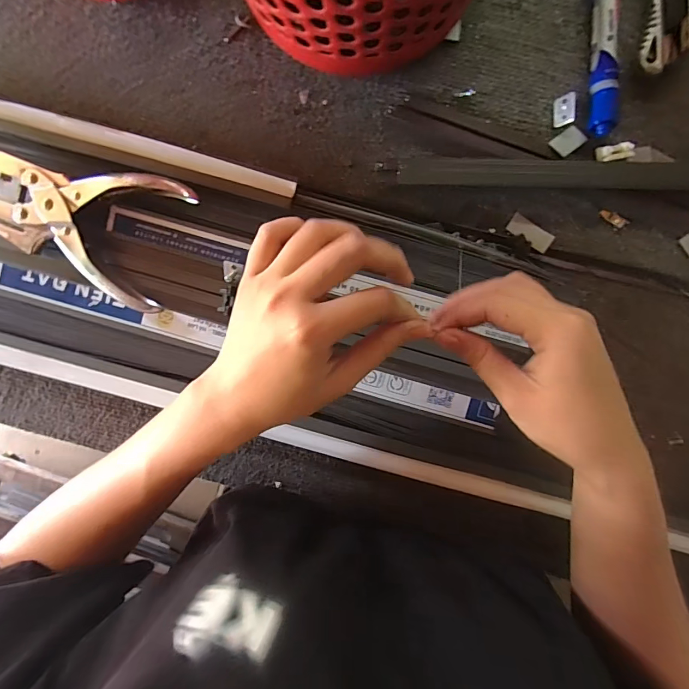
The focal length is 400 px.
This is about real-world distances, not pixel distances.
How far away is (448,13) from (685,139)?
212 millimetres

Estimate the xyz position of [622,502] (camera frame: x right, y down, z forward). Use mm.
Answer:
(155, 88, 224)

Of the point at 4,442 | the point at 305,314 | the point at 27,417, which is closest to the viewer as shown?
the point at 305,314

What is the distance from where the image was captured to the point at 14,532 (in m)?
0.28

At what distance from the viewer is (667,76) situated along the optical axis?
30.5cm

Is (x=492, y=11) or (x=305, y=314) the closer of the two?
(x=305, y=314)

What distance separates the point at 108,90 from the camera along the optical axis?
33.3cm

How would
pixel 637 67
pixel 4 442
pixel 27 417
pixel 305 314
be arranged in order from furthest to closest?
pixel 4 442 → pixel 27 417 → pixel 637 67 → pixel 305 314

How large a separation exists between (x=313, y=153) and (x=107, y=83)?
17.9 centimetres

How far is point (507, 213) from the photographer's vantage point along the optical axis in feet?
1.06

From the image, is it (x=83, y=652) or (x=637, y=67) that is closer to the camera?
(x=83, y=652)

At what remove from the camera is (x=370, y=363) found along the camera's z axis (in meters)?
0.22

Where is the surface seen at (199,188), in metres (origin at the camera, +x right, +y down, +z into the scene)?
(-0.107, -0.116, 0.301)

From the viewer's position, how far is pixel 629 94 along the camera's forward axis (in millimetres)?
310

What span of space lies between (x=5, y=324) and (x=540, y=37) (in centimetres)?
47.7

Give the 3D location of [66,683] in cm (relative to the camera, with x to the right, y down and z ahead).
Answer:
(-12.8, 15.7, 18.7)

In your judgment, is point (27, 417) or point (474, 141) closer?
point (474, 141)

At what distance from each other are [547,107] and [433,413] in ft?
0.84

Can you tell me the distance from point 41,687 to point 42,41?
0.45 m

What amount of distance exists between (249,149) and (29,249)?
18.6cm

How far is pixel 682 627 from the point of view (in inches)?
10.35

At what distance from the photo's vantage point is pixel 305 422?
0.32 metres

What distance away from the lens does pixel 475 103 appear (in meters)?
0.32
